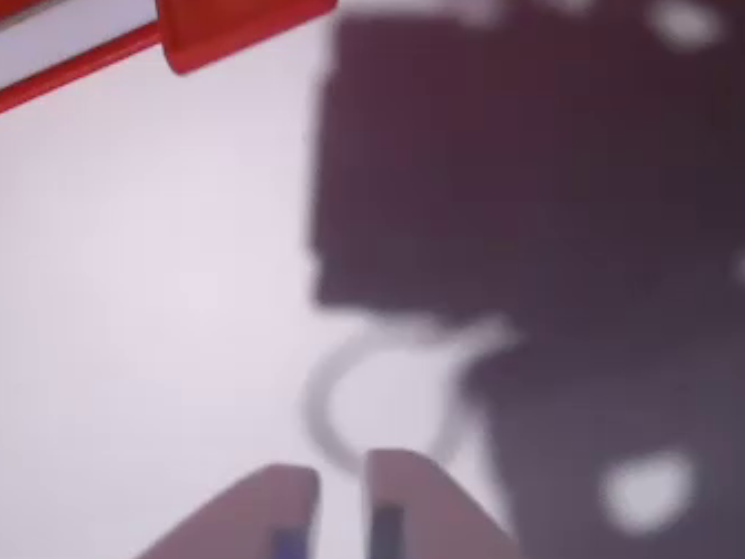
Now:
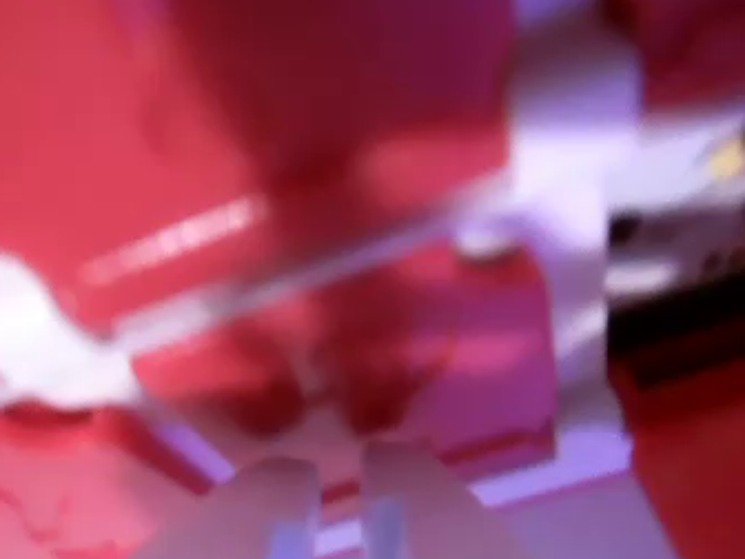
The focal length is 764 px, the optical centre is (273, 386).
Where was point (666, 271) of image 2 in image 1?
out of view
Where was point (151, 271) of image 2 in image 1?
out of view
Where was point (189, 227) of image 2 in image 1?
out of view
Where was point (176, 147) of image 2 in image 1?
out of view
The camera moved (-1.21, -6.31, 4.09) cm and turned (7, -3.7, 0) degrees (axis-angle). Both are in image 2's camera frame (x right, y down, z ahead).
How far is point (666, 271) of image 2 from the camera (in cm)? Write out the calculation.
Match in image 1: out of view, so can't triangulate
Depth ≈ 6.6 cm
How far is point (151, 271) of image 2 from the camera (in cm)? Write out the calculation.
Match in image 1: out of view, so can't triangulate
Depth ≈ 4.2 cm
